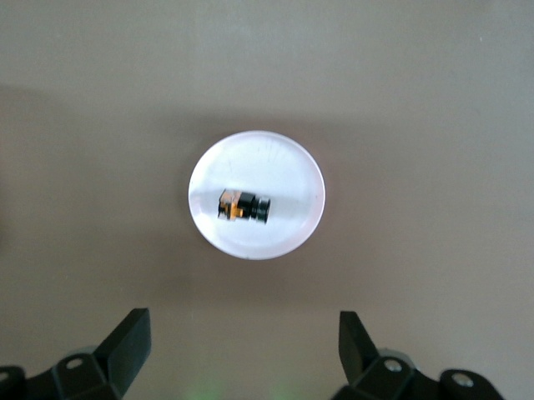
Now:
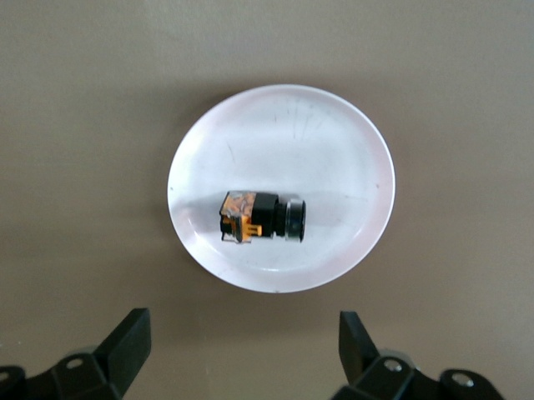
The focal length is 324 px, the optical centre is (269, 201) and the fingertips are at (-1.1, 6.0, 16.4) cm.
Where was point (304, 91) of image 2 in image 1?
[276, 137]
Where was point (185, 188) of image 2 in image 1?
[199, 184]
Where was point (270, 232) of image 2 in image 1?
[248, 215]
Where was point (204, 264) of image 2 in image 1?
[204, 233]
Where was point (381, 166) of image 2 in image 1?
[319, 185]
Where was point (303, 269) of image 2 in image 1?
[266, 245]
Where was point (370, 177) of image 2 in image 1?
[312, 191]
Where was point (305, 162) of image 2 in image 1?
[274, 176]
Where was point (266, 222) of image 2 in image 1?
[245, 208]
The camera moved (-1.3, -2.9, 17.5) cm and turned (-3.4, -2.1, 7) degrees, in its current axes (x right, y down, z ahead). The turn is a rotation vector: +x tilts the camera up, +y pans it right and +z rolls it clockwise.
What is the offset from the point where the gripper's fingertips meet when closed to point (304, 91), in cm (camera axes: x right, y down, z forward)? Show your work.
Match in image 1: (276, 137)
Lens distortion: small
With the camera's turn undone = (276, 137) rotated by (3.4, 2.1, -7) degrees = (279, 116)
Parallax in x = 279 - 304 = -25 px
Pixels from centre = 279 - 269 = 10 px
Depth = (focal length * move right - pixels from centre * move ahead) / parallax = (324 * (-1.3) - 10 * 17.5) / (-25) = (-421.2 - 175) / (-25) = -596.2 / (-25) = 23.8 cm
Right of the camera = (x - centre x) * depth / focal length = (304 - 269) * 23.8 / 324 = 2.6 cm
Down from the camera = (y - centre y) * depth / focal length = (91 - 201) * 23.8 / 324 = -8.1 cm
Offset = (right, down, depth) - fingertips = (2.6, -8.1, 23.8) - (-1.1, 6.0, 16.4) = (3.7, -14.1, 7.4) cm
Between the fingers? no
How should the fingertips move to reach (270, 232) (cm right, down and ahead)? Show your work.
Match in image 1: (248, 215)
Lens distortion: small
With the camera's turn undone = (248, 215) rotated by (3.4, 2.1, -7) degrees = (261, 198)
Parallax in y = 198 - 232 = -34 px
Pixels from centre = 198 - 201 = -3 px
Depth = (focal length * move down - pixels from centre * move ahead) / parallax = (324 * (-2.9) - (-3) * 17.5) / (-34) = (-939.6 - (-52.5)) / (-34) = -887.1 / (-34) = 26.1 cm
Right of the camera = (x - centre x) * depth / focal length = (270 - 269) * 26.1 / 324 = 0.1 cm
Down from the camera = (y - centre y) * depth / focal length = (232 - 201) * 26.1 / 324 = 2.5 cm
Offset = (right, down, depth) - fingertips = (0.1, 2.5, 26.1) - (-1.1, 6.0, 16.4) = (1.2, -3.5, 9.7) cm
Between the fingers? no
